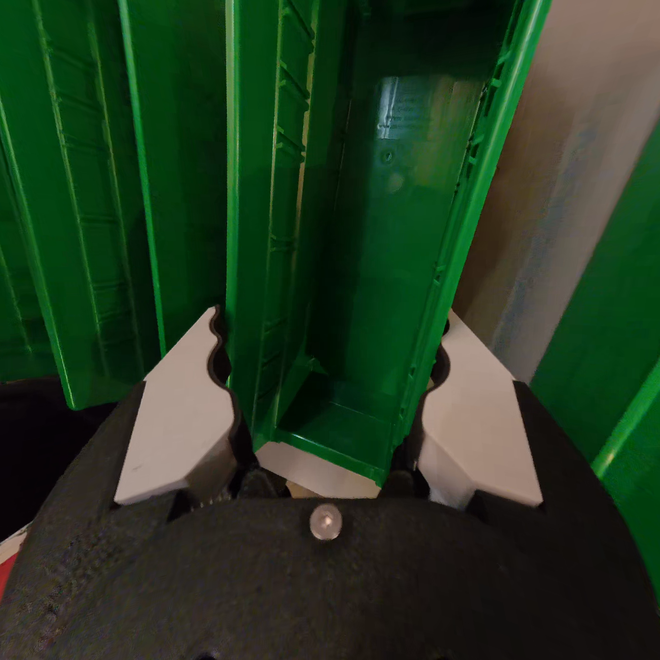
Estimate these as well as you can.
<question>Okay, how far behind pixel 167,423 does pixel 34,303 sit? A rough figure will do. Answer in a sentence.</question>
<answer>The distance from the camera to pixel 34,303 exceeds that to pixel 167,423 by 18 centimeters.</answer>
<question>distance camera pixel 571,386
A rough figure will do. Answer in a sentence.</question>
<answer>The camera's distance to pixel 571,386 comes out to 13 centimeters.</answer>
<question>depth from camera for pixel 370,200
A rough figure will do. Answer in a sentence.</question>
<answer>The estimated depth of pixel 370,200 from the camera is 18 centimeters.</answer>
